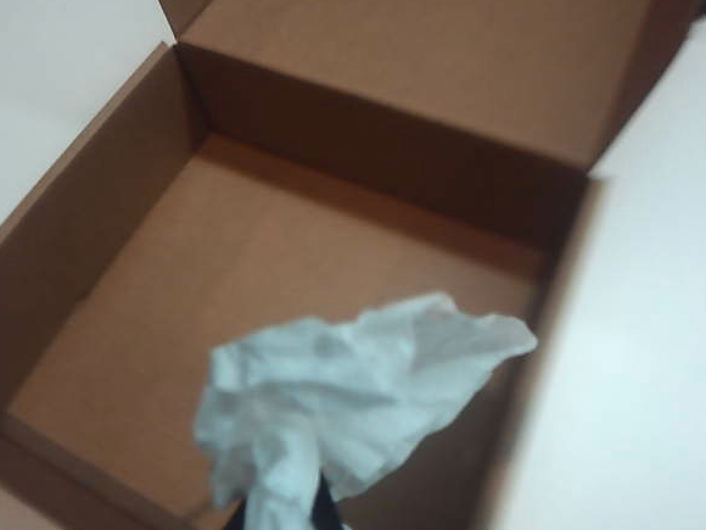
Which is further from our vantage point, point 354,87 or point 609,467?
point 354,87

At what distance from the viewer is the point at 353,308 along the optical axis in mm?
249

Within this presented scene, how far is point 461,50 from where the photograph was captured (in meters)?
0.240

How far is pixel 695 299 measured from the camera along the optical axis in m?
0.239

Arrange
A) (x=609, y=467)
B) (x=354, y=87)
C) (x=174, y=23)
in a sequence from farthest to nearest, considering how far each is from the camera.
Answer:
(x=174, y=23), (x=354, y=87), (x=609, y=467)

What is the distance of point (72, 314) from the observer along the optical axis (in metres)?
0.262

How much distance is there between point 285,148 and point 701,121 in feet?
0.692

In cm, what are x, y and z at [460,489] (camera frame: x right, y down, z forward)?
(4.1, 8.5, 21.0)

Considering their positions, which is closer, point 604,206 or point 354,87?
point 354,87

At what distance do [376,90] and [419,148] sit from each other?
3.0cm

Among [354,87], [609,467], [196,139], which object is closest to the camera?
[609,467]

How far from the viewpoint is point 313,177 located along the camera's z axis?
0.941 feet

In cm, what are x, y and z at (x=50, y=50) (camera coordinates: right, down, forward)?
(-19.2, -13.6, 35.3)

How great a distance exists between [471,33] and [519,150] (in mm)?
66

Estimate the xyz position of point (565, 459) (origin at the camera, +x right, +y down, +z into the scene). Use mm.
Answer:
(81, 74, 213)

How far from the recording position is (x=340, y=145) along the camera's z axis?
0.264 metres

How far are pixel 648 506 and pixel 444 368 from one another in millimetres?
127

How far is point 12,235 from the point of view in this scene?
21.8 cm

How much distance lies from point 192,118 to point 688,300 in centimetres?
25.2

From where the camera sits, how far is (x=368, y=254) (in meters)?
0.262

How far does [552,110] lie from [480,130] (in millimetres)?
30

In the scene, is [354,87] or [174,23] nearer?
[354,87]

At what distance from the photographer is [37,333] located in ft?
0.809
